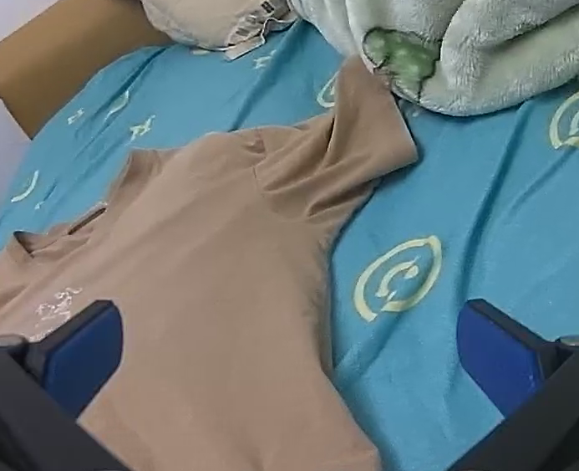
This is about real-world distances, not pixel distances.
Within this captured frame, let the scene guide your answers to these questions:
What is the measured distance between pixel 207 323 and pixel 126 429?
0.331 ft

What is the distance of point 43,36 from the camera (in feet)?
3.743

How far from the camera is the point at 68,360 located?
10.4 centimetres

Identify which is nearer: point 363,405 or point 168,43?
point 363,405

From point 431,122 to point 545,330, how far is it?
252mm

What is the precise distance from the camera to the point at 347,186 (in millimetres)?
512

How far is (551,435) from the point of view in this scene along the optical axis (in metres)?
0.068

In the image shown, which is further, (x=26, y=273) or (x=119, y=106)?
(x=119, y=106)

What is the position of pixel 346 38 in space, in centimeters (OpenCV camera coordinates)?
(5.6, -19.3, 58.7)

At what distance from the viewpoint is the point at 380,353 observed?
38.2 cm

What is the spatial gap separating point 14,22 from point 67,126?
379 mm

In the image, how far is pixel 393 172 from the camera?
0.516 meters

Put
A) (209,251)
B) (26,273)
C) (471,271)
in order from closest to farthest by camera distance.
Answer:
(471,271), (209,251), (26,273)

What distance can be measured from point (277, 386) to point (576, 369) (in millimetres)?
316

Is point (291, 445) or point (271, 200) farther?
point (271, 200)

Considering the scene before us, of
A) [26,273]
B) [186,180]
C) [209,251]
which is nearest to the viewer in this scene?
[209,251]

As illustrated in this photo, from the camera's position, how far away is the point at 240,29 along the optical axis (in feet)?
2.977

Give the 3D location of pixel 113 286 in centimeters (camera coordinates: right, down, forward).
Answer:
(-15.8, 4.8, 54.3)

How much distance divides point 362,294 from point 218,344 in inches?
4.19

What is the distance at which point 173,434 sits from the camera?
1.270 feet

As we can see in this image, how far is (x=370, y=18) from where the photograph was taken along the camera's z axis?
50.4 cm

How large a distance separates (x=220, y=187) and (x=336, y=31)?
19.6 centimetres

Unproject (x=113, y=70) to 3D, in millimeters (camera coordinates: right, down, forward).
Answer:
(-330, -302, 1098)
